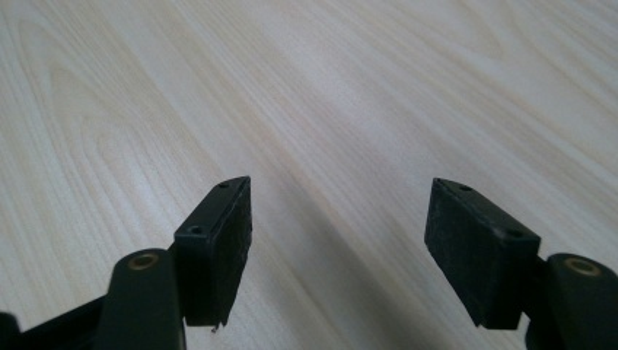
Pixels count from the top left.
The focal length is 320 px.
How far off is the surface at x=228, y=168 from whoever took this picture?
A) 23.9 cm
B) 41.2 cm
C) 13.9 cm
C
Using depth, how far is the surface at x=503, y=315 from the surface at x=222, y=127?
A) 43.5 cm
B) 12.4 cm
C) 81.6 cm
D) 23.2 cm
B
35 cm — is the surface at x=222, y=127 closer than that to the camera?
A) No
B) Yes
B
